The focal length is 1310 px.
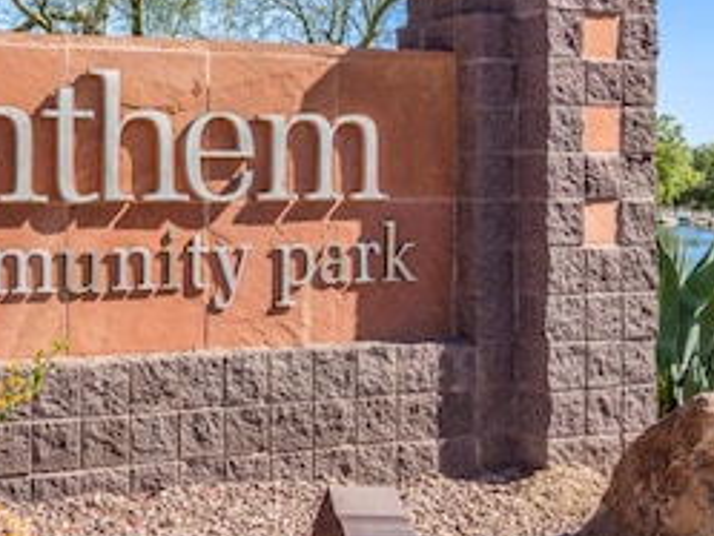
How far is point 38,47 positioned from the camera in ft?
20.4

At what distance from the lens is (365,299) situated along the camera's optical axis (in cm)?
733

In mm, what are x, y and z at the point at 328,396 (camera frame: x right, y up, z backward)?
(-160, -681, -7064)

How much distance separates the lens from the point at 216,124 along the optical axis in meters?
6.80

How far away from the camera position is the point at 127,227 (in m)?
6.58

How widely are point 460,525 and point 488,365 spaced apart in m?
1.27

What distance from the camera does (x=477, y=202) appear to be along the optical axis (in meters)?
7.47

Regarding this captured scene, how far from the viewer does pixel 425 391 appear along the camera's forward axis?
734cm

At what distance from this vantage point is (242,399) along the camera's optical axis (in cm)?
681

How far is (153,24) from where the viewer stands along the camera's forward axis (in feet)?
50.9

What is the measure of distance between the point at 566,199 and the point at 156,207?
2281mm

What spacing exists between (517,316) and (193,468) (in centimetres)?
207

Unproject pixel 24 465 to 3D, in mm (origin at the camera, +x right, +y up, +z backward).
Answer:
(-1591, -957, -6201)

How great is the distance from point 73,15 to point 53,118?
361 inches

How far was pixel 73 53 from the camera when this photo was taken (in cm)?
634

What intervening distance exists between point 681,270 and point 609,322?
3.92ft

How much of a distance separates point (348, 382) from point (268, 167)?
1225mm

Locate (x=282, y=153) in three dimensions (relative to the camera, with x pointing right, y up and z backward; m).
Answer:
(-0.39, 0.61, -6.96)

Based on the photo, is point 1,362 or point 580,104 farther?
point 580,104
